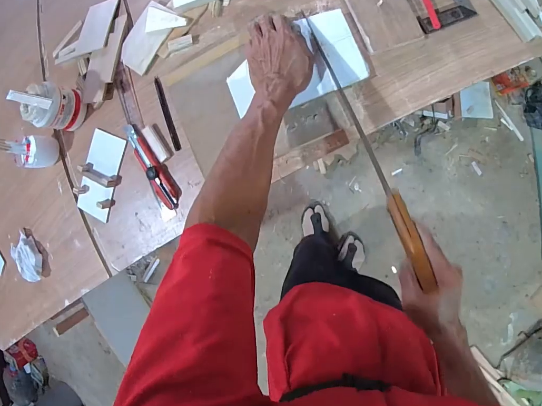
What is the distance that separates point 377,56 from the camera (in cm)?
44.9

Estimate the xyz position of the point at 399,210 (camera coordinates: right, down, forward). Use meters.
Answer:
(0.149, 0.010, 0.356)

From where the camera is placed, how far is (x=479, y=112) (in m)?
1.03

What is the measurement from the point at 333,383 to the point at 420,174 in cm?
101.4

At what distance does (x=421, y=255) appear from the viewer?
33.9cm

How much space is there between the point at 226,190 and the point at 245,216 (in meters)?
0.03

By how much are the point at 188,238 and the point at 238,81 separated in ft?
0.91

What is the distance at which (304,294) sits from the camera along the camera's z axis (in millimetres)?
595

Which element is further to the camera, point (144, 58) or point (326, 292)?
point (326, 292)

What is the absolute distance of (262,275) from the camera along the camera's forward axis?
1322mm

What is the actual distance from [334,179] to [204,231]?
40.54 inches

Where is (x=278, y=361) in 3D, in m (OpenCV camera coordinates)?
(0.001, 0.244, 0.461)

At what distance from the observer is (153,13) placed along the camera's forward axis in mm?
489

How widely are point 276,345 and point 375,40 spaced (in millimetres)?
509

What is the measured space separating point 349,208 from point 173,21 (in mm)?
957

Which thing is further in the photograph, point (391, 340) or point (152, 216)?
point (152, 216)

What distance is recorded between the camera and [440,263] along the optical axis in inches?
12.99

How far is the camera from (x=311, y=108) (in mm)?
462

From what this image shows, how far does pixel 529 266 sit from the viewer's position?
112.6 centimetres

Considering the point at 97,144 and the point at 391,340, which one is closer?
the point at 391,340

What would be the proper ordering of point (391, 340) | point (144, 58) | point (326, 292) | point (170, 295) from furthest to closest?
point (326, 292)
point (144, 58)
point (391, 340)
point (170, 295)

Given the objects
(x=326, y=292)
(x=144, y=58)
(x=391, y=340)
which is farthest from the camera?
(x=326, y=292)

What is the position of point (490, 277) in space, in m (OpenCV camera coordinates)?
(0.950, 0.344, 1.168)
